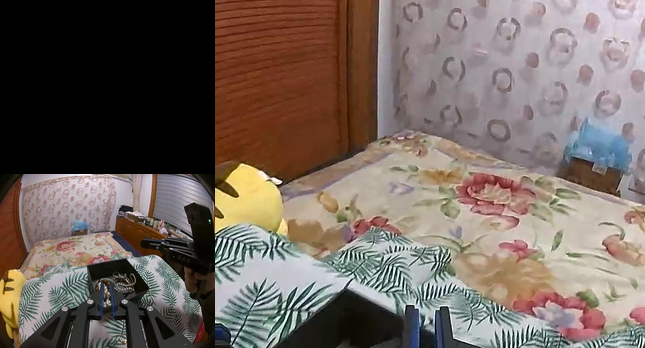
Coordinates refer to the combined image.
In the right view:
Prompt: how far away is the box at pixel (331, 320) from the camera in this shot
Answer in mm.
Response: 237

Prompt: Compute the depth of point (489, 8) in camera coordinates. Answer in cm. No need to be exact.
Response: 183

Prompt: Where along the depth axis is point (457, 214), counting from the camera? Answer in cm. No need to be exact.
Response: 100

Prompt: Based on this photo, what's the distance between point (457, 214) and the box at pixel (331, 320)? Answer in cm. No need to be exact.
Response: 78

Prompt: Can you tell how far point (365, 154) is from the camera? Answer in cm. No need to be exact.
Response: 132

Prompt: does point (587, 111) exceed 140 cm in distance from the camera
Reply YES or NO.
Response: YES

